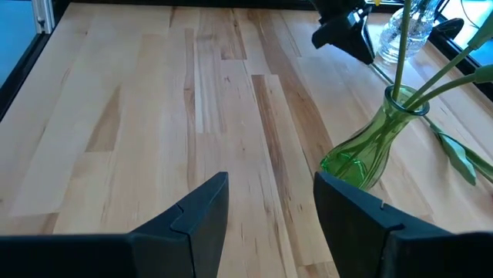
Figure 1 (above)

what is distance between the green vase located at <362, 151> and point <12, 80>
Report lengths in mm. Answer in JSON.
{"answer_mm": 453}
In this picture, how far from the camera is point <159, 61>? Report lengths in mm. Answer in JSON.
{"answer_mm": 393}
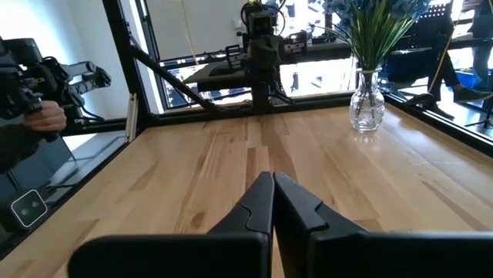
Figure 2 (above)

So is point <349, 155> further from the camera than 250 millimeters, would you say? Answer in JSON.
{"answer": true}
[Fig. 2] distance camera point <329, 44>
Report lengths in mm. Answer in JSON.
{"answer_mm": 1071}
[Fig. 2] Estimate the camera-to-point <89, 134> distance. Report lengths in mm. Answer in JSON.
{"answer_mm": 779}
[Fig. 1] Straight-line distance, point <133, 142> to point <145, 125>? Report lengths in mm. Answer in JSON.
{"answer_mm": 28}
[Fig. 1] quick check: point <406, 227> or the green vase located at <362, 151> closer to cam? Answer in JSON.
{"answer": "point <406, 227>"}
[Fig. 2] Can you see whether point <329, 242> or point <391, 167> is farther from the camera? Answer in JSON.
{"answer": "point <391, 167>"}
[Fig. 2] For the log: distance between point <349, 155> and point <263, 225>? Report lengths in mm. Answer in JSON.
{"answer_mm": 452}
